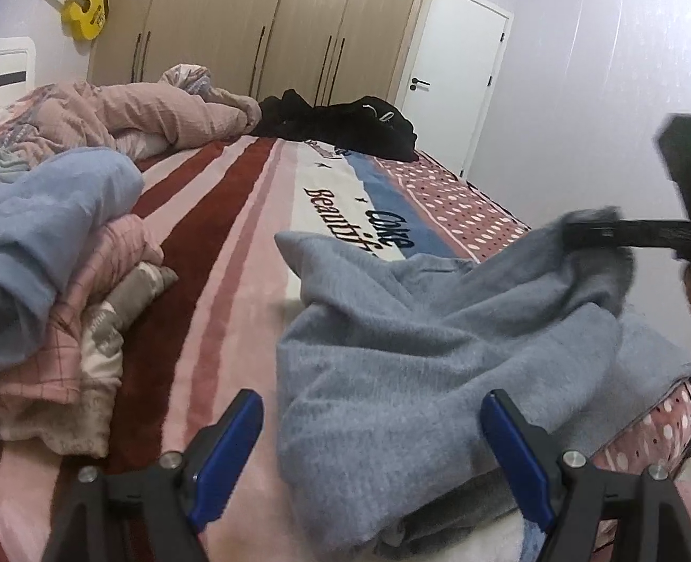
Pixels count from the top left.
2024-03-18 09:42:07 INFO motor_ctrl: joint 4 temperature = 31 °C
How much further from the camera does pixel (169,330) appear to be than the point at (417,371)? Report lengths in centimetres. A rough figure will do.

8 cm.

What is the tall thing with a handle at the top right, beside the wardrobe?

It is a white door.

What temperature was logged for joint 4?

The logged temperature for joint 4 was 31 °C.

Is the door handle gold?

No, the door handle is black.

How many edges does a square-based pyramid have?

Eight edges

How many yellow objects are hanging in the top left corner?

Just one

